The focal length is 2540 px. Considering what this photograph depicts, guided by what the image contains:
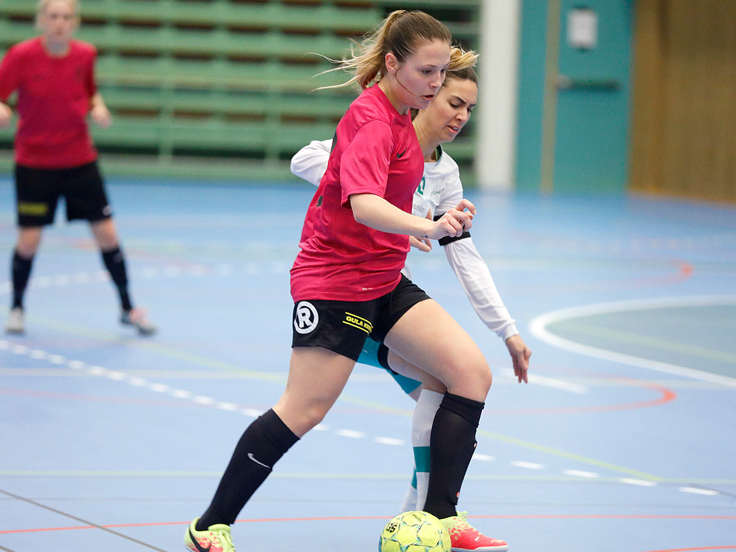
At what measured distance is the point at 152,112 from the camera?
33981 mm

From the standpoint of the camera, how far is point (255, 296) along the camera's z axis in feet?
53.3

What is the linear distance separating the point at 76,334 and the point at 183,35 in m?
21.0

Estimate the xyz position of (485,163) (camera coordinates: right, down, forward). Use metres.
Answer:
(1.65, -1.58, 35.62)

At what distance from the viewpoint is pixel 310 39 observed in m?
34.4

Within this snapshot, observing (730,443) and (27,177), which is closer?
(730,443)

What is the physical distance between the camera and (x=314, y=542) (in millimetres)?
6833

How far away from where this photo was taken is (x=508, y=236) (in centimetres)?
2345

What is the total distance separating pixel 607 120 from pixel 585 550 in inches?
1163

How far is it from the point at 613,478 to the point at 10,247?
12059 mm

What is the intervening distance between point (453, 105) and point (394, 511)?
4.73ft

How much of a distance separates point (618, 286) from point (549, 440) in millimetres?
8575

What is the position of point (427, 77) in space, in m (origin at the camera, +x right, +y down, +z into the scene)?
(0.14, -0.48, 6.09)

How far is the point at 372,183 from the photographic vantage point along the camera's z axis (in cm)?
585

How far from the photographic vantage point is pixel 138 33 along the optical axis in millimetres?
33701

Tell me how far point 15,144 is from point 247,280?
4814mm

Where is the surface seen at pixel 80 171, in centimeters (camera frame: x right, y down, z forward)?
(-149, -54, 1317)

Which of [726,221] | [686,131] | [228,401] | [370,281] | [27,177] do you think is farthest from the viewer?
[686,131]

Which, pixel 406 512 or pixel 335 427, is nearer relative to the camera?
pixel 406 512

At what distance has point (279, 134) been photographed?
3416 cm

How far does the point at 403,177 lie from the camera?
6.21 metres

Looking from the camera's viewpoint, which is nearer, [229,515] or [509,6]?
[229,515]

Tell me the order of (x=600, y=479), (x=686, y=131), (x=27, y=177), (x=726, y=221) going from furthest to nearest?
1. (x=686, y=131)
2. (x=726, y=221)
3. (x=27, y=177)
4. (x=600, y=479)
